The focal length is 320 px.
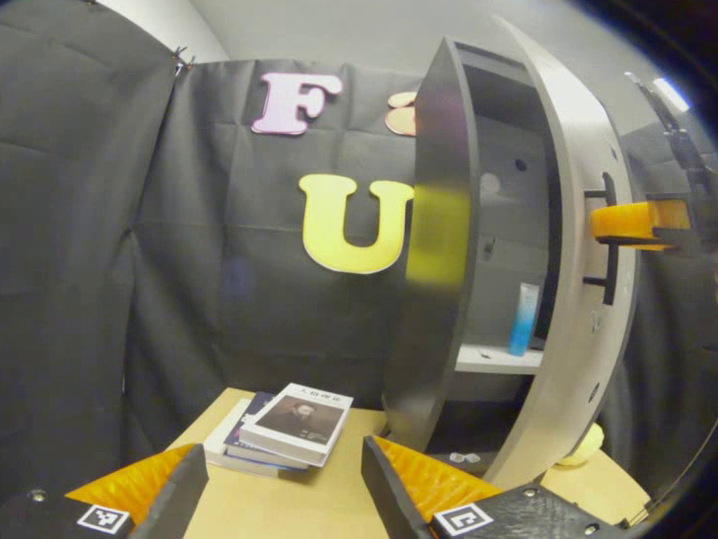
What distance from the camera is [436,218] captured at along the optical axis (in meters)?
0.527

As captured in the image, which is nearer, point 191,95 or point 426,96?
point 426,96

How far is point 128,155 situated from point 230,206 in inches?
14.43

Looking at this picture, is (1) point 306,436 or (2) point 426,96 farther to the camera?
(2) point 426,96

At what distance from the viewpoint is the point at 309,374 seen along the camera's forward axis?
2.671ft

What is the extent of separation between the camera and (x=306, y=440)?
0.451m

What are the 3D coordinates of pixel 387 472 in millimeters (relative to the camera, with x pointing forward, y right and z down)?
(103, 17, 91)

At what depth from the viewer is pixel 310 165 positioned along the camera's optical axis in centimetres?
86.5

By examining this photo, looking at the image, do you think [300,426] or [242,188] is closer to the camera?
[300,426]

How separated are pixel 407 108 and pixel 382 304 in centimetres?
73.1

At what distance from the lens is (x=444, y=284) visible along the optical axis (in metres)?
0.457

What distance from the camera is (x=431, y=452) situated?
0.423 m

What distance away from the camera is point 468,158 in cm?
39.0

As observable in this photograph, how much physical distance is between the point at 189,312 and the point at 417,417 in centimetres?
67.1

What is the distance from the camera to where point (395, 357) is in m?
0.667

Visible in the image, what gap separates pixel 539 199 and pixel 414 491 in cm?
80.9

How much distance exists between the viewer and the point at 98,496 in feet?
0.167

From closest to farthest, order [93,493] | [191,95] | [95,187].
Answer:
[93,493] → [95,187] → [191,95]

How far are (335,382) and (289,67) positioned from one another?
119.9cm

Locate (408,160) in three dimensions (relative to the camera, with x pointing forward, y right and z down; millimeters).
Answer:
(895, 162, -372)

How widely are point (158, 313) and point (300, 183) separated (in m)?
0.580

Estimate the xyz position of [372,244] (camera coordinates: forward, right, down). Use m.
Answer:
(0.845, 0.039, -0.075)

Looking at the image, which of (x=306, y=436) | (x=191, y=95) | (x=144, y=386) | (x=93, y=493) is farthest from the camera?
(x=191, y=95)
